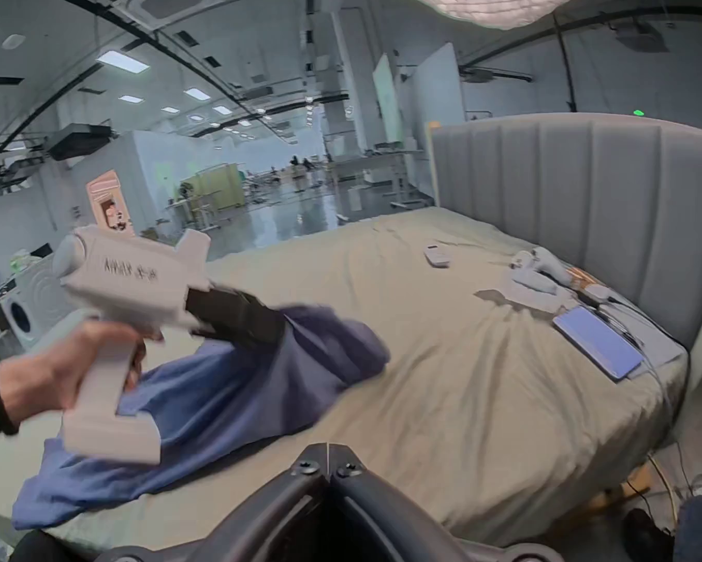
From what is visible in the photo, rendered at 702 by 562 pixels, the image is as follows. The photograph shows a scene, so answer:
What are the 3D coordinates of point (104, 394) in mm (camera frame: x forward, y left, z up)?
(156, 185, -79)

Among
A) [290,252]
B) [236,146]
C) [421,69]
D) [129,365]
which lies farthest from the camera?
[236,146]

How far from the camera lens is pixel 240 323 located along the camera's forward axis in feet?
0.83

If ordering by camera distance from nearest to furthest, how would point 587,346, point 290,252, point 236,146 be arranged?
1. point 587,346
2. point 290,252
3. point 236,146

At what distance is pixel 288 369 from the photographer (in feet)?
1.04

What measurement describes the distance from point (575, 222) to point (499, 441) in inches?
21.65

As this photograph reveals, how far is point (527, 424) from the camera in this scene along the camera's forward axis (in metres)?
0.27

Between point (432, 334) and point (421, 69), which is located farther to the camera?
point (421, 69)

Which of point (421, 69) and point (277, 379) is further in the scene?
point (421, 69)

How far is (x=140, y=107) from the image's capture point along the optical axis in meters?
5.38

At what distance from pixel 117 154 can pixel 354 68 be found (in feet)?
18.97

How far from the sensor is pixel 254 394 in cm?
30.4

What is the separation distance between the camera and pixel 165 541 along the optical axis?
18.1 centimetres

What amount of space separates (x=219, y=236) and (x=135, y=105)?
194.39 inches

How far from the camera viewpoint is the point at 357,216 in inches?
144.13

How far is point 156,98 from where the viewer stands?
17.978 ft

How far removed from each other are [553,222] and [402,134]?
3536 mm

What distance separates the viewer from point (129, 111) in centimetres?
525.6

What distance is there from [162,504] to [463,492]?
33.6cm

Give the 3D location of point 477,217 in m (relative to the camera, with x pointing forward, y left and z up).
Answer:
(0.967, -0.443, 0.229)

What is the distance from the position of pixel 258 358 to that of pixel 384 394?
0.548 feet

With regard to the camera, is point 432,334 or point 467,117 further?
point 467,117

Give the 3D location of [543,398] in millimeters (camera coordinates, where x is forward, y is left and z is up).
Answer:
(296, -243, -136)
